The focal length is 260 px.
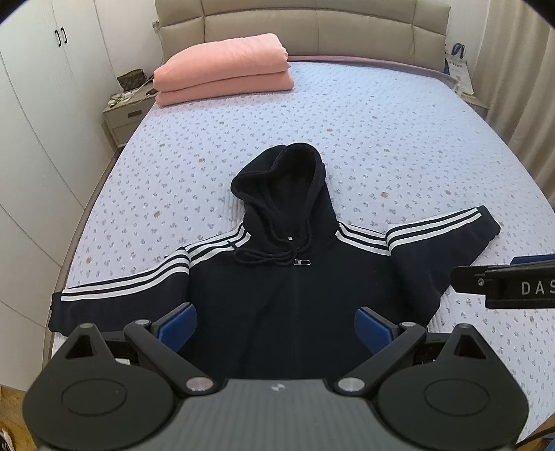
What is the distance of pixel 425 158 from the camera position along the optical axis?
0.72 m

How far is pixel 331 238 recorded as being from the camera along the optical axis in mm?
528

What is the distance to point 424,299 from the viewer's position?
0.41m

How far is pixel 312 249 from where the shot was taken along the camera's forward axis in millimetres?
519

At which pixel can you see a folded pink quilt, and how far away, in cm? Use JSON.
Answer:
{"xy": [222, 69], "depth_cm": 87.2}

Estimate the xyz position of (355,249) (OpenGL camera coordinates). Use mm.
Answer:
(157, -4, -521)

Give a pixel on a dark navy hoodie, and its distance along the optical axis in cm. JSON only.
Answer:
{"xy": [277, 295], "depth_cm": 47.4}

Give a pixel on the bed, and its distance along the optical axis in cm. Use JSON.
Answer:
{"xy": [381, 138], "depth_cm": 77.1}

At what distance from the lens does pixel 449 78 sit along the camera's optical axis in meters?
1.21

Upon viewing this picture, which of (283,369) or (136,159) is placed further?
(136,159)

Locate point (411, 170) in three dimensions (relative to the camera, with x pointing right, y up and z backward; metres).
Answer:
(0.398, 0.234, -0.680)

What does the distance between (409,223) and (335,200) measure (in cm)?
19.2

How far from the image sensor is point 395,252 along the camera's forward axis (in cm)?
47.9

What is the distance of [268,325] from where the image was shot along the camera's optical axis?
445mm

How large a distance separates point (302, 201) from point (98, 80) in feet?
5.85

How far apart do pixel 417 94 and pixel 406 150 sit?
0.64 meters

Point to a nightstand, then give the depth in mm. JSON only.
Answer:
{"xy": [125, 115], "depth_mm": 1325}

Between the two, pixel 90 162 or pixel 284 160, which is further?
pixel 90 162

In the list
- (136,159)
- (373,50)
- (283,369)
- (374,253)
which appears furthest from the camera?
(373,50)

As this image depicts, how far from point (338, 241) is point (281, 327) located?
215 millimetres

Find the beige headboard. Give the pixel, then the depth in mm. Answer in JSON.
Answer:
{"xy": [312, 27], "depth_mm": 1086}

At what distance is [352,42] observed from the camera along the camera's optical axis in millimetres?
1149
